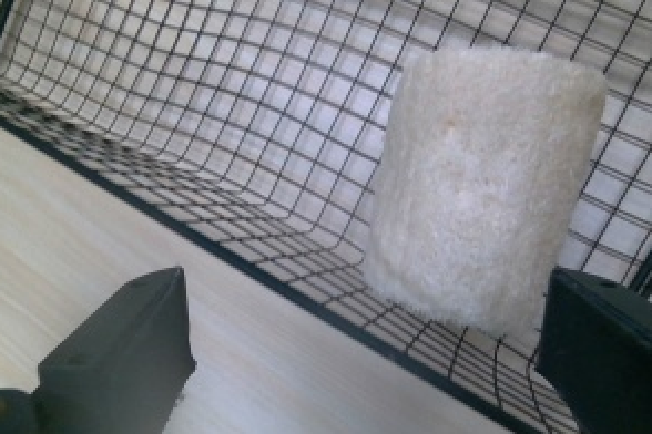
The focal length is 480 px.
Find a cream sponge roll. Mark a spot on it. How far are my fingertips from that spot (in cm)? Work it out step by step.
Where the fingertips would meet: at (359, 293), depth ≈ 11.2 cm
Cream sponge roll: at (482, 184), depth ≈ 13.5 cm
Ahead = object depth − fingertip depth = 13.5 − 11.2 = 2.3 cm
Right of the fingertips ≈ 3.7 cm
Down from the fingertips ≈ -2.9 cm
Straight-line distance = √(ahead² + right² + down²) = √(2.3² + 3.7² + (-2.9)²) = 5.2 cm
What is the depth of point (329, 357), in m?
0.213
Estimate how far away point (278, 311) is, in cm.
22.3
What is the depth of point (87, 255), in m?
0.264
